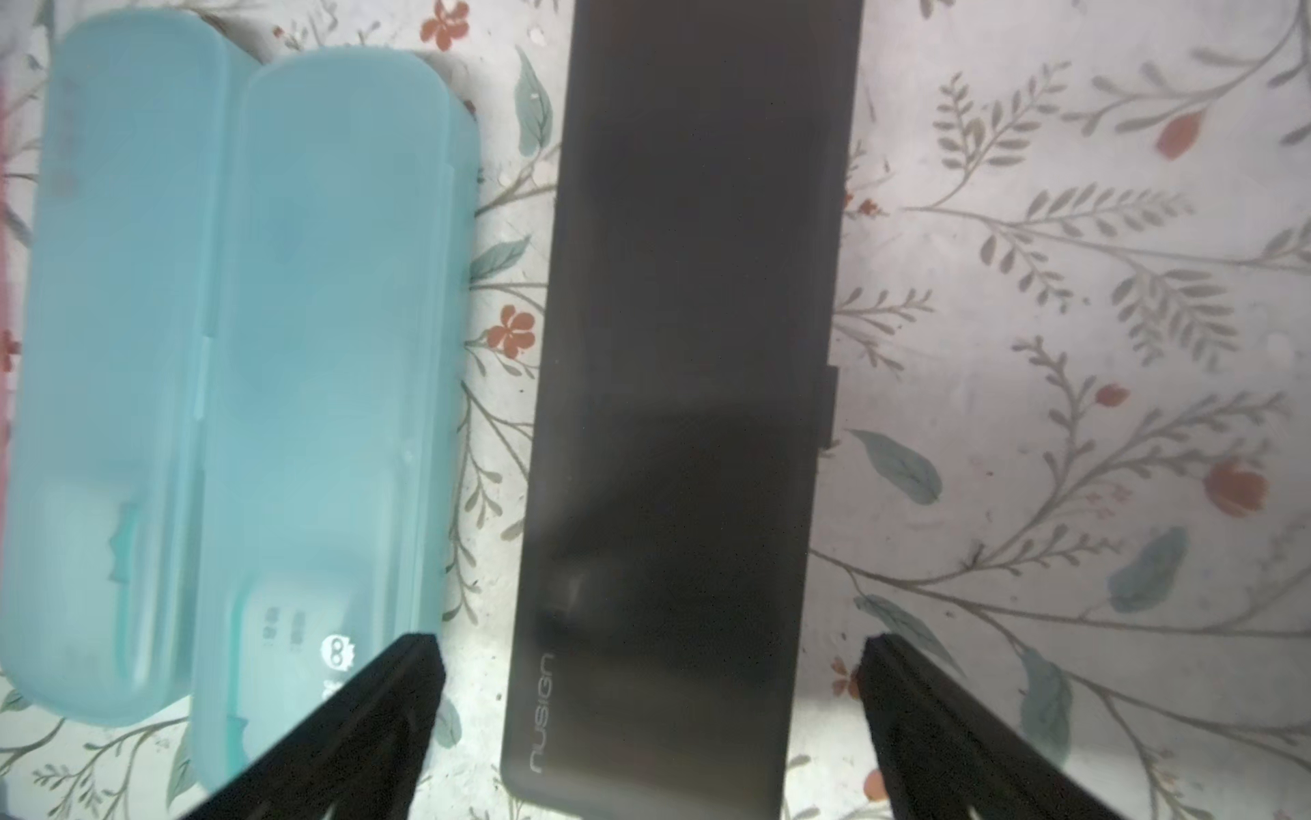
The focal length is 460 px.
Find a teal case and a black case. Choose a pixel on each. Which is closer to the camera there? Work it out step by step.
Teal case: at (343, 294), depth ≈ 14.0 cm
Black case: at (685, 400), depth ≈ 11.6 cm
Comparison: 11.6 < 14.0
Closer to the camera: black case
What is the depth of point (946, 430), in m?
0.122
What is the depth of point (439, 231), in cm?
13.5
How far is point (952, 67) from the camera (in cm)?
12.3
